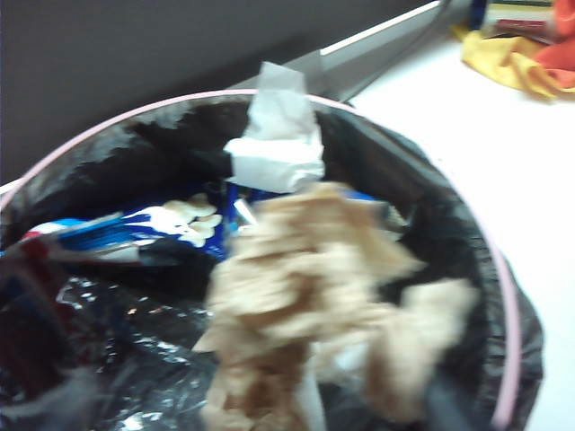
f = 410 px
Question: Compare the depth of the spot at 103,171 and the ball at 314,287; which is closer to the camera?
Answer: the ball at 314,287

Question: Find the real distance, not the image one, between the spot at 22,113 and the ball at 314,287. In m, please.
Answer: 0.482 m

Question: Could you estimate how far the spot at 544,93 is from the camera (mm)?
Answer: 623 mm

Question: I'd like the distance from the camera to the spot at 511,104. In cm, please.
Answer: 62.2 cm

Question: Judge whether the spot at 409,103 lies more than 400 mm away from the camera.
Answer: yes

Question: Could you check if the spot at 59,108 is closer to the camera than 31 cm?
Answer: no

